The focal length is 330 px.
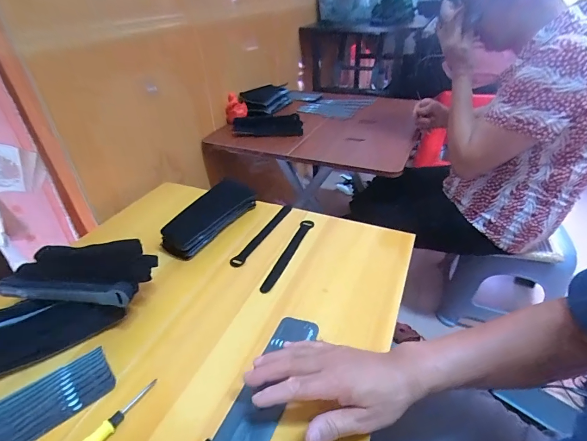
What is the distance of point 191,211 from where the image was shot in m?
0.61

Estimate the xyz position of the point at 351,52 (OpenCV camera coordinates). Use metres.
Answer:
(0.312, -0.902, 1.763)

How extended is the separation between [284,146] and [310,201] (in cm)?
71.2

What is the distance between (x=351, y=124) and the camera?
1012 millimetres

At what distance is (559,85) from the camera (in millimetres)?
579

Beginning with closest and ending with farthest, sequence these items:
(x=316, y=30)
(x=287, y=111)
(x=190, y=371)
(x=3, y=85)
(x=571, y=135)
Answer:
(x=190, y=371) → (x=3, y=85) → (x=571, y=135) → (x=287, y=111) → (x=316, y=30)

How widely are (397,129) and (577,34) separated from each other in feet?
1.42

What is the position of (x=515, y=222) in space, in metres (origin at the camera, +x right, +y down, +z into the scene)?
(0.499, 0.005, 0.738)

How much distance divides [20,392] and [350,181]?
1.28 m

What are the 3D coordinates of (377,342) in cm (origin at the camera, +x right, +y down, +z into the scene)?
(11.1, 16.1, 43.3)

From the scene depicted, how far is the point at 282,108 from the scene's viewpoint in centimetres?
113.6

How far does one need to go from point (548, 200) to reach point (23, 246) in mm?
1129

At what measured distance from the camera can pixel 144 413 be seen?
371 mm

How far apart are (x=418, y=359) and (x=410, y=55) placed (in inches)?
63.39

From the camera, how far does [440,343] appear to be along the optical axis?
0.36 metres

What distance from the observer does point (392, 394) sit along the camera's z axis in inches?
12.58

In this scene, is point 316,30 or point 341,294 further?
point 316,30

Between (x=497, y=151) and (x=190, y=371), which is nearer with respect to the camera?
(x=190, y=371)

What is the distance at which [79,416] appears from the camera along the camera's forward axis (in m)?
0.36

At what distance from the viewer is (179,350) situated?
43.0 centimetres

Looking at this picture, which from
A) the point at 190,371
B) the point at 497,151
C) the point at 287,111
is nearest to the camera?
the point at 190,371

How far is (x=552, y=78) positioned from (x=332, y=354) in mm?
612
